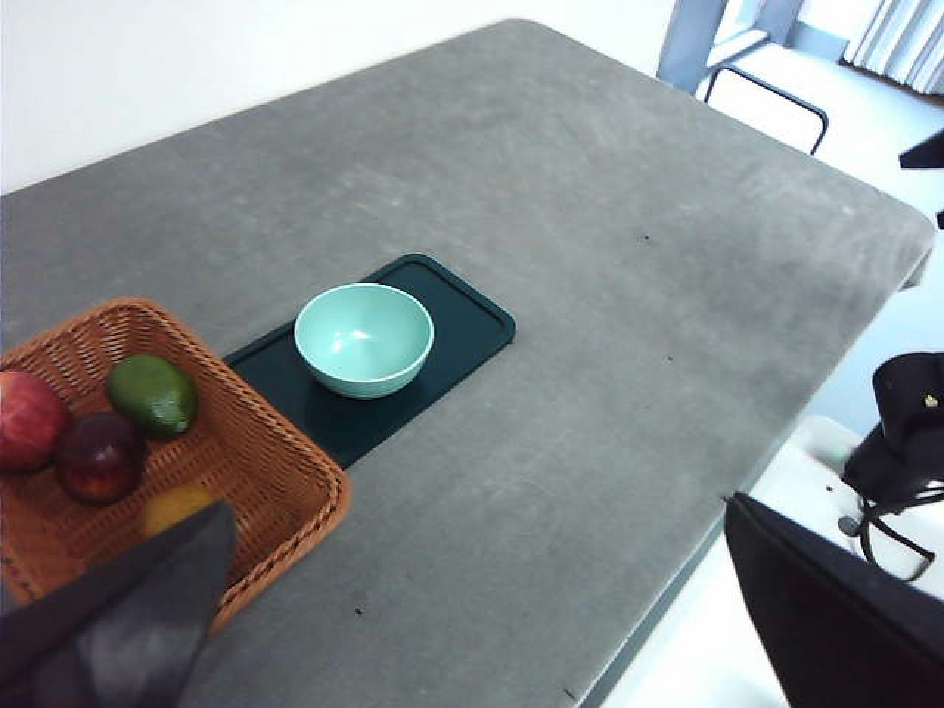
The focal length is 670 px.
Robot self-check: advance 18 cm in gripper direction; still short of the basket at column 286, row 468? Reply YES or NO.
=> YES
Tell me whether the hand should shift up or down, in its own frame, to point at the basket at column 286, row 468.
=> Down
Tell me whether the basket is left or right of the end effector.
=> Left
